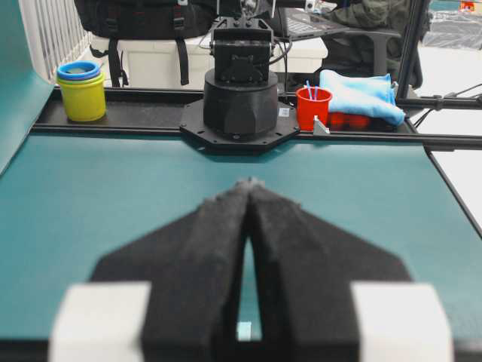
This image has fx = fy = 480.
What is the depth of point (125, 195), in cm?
68.2
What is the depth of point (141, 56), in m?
1.544
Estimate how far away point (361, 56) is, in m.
1.809
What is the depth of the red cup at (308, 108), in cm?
89.8
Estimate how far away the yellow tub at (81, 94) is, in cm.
87.6
